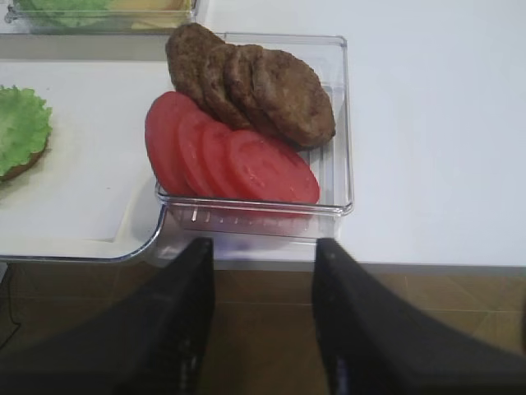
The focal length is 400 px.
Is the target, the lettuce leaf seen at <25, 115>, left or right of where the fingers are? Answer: left
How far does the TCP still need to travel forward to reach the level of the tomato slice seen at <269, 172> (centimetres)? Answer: 17.5 centimetres
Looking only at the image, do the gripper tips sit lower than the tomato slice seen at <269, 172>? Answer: yes
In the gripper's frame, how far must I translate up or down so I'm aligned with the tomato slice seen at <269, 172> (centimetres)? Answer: down: 3.2 centimetres
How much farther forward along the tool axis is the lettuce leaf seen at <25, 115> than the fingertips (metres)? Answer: 0.245 metres
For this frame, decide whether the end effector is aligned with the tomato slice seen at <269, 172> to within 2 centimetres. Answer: no
